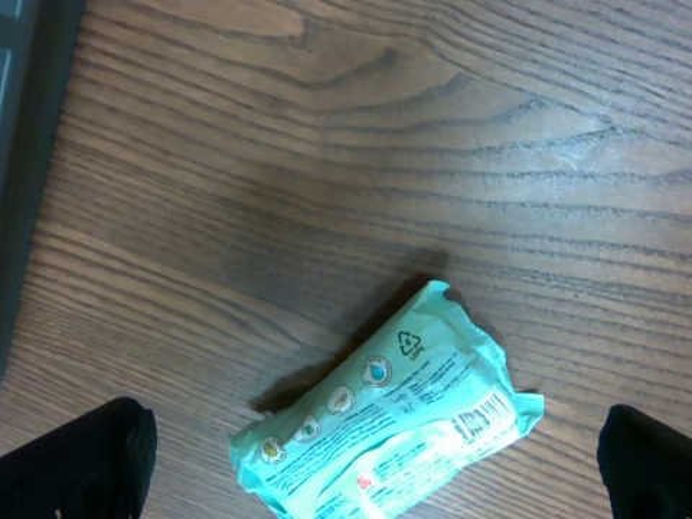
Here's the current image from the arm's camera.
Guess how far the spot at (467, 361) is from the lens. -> Maybe 0.189 meters.
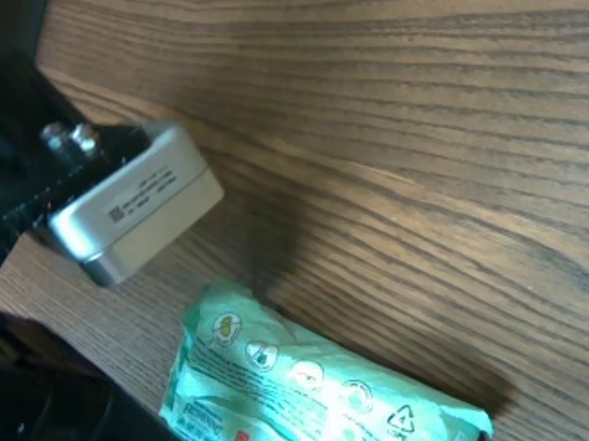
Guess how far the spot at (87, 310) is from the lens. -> Maybe 0.327 meters.
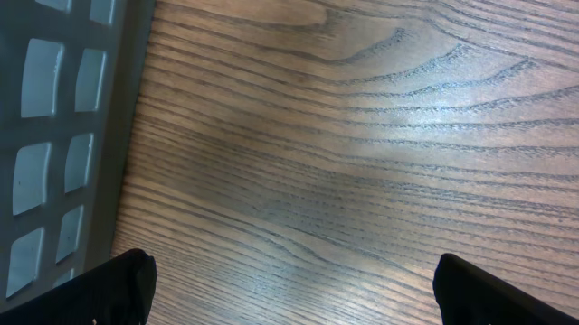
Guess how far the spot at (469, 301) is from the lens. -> Maybe 0.078 meters.
